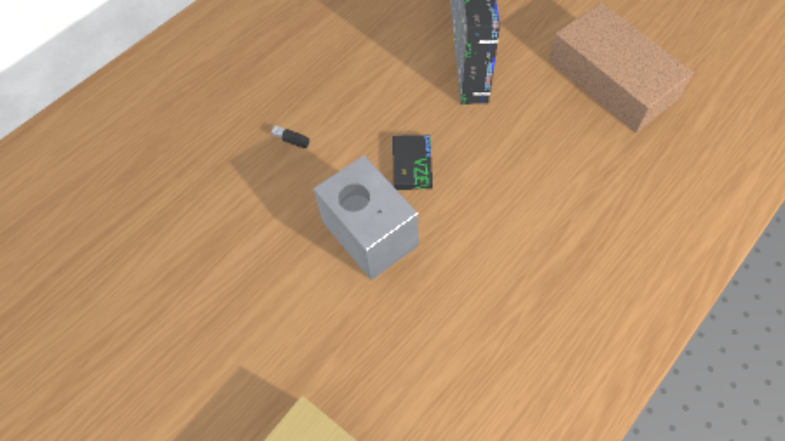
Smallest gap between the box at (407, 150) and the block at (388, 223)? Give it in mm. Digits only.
18
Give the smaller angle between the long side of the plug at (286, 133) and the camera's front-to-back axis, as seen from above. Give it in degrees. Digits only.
61
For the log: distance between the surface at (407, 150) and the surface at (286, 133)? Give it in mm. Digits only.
117
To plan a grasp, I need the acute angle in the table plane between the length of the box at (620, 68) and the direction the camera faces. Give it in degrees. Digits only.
35
